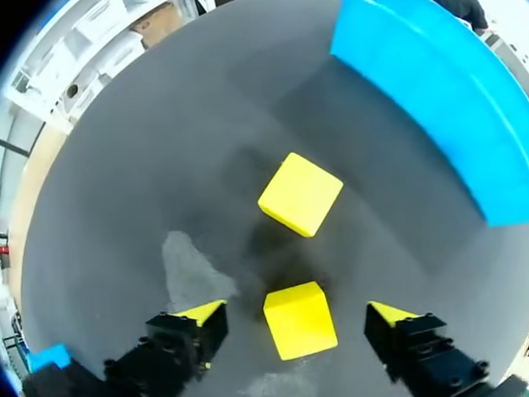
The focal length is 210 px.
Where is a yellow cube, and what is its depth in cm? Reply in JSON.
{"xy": [299, 194], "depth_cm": 9.5}
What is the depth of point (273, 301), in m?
0.10
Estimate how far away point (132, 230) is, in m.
0.12
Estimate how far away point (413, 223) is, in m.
0.13
